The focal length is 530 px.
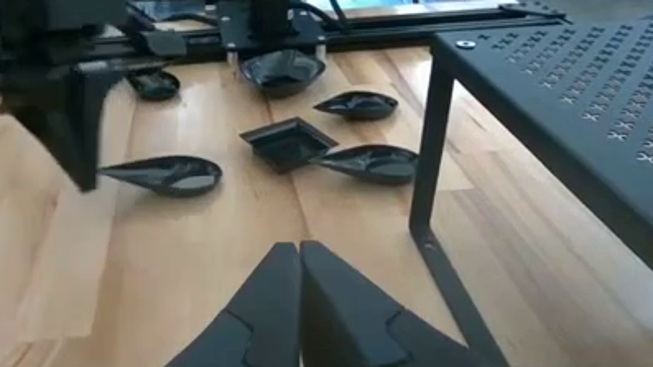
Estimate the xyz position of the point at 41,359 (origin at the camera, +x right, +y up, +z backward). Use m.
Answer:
(-0.153, -0.095, -0.270)

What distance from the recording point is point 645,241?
16.9cm

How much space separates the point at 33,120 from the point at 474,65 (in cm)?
26.7

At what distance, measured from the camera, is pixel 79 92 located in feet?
1.042

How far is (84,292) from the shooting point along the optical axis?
12.30 inches

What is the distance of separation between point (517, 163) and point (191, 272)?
27.8cm

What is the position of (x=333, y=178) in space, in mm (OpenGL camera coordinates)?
(3, 4, -428)

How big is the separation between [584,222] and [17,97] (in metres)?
0.385

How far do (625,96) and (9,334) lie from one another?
1.082 ft

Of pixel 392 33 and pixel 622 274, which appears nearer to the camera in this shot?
pixel 622 274

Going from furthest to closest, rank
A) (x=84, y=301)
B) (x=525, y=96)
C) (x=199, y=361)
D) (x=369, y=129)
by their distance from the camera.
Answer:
(x=369, y=129) → (x=84, y=301) → (x=525, y=96) → (x=199, y=361)

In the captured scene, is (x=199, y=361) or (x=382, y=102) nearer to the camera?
(x=199, y=361)

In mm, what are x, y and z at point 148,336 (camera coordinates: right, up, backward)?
(-100, -86, -289)

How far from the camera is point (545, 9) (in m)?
0.755

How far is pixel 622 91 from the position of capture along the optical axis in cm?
24.5

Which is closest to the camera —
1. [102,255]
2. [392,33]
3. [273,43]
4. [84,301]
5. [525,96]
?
[525,96]

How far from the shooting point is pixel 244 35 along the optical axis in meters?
0.635

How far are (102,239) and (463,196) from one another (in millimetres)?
264

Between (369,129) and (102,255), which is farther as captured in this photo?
(369,129)

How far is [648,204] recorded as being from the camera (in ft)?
0.569

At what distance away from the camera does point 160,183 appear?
39.9 cm

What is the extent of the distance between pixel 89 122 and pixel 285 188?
155 mm

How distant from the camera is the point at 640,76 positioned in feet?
0.843
